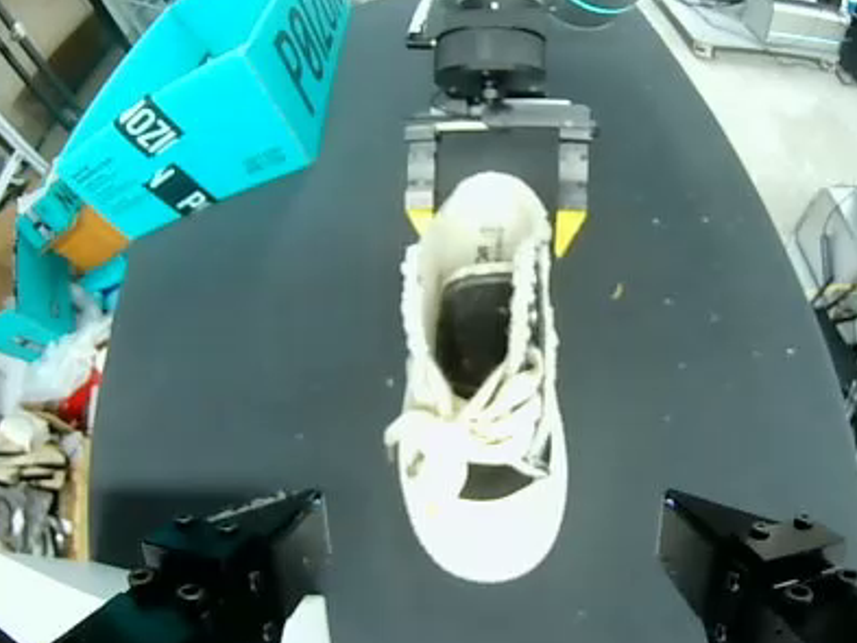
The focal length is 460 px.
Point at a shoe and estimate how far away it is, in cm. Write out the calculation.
Location: (474, 441)
Edge pixels: (406, 382), (554, 372)
Span in pixels = sqrt((554 - 406)^2 + (382 - 372)^2) = 148 px
Actual span ≈ 7.4 cm
Distance from the camera = focal length * actual span / span in pixels = 460 * 7.4 / 148 = 23.0 cm
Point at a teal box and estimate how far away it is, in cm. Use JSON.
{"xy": [212, 107], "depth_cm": 32.3}
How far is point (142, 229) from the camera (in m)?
0.43
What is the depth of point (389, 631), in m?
0.25
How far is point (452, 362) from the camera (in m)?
0.24
